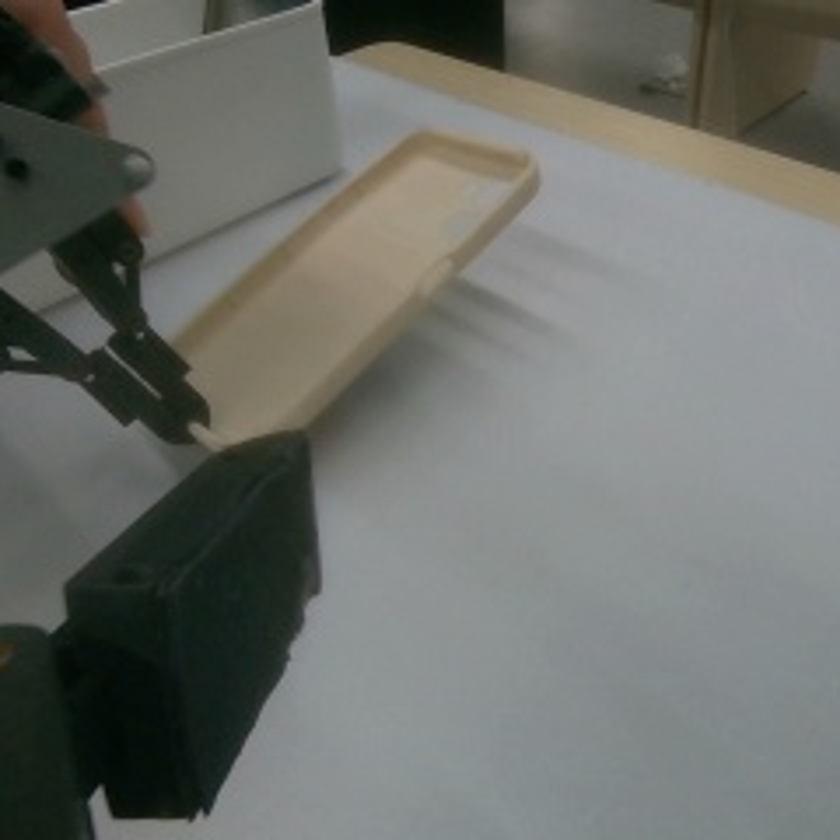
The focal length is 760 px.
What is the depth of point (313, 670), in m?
0.227
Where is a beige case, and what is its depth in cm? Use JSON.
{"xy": [292, 334], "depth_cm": 30.0}
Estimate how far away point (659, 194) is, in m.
0.424
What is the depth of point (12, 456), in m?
0.294
